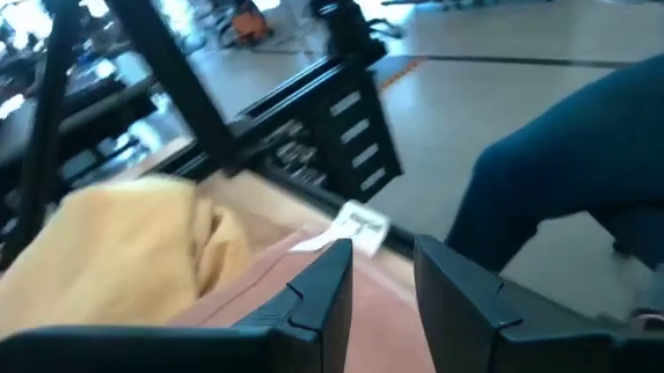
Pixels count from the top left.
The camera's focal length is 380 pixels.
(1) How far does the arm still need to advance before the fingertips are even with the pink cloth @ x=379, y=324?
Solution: 7.2 cm from the fingertips.
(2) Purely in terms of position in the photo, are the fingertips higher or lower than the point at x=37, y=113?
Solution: In the photo, the fingertips appear lower than the point at x=37, y=113.
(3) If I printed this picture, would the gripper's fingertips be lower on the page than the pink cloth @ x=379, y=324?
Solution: No.
